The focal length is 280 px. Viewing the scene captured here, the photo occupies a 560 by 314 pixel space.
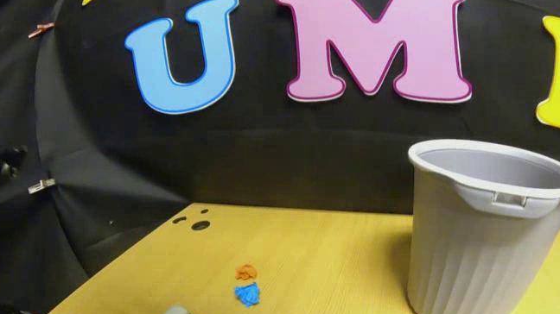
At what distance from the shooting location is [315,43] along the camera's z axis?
489 mm

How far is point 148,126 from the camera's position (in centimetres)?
66.7

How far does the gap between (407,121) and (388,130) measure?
4.3cm

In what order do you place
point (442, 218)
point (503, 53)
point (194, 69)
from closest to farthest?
1. point (442, 218)
2. point (503, 53)
3. point (194, 69)

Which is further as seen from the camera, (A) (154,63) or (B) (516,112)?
(A) (154,63)

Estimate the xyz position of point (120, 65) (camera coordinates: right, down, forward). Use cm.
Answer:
(-43.2, -30.6, 62.2)

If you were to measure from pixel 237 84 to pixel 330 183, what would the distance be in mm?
316

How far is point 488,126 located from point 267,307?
0.539m

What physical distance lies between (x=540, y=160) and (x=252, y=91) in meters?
0.533

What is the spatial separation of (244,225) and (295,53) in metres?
0.441

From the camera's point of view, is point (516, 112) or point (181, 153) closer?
point (516, 112)

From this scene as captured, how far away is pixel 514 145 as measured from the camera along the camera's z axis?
1.326ft

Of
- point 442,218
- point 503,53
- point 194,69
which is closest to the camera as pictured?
point 442,218

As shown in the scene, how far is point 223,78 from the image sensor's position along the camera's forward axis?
0.567 metres

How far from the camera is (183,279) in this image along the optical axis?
0.435 m

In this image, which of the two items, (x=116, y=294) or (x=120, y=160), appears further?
(x=120, y=160)

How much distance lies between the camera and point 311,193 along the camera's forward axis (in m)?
0.618

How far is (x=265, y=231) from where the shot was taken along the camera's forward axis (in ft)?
1.923

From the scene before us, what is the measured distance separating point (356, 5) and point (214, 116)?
0.395 m

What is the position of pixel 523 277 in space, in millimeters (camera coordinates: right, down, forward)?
(265, 133, 185)

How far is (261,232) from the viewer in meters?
0.584

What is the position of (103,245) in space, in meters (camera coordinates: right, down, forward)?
(-0.533, 0.253, 0.656)

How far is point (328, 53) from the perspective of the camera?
1.605 feet
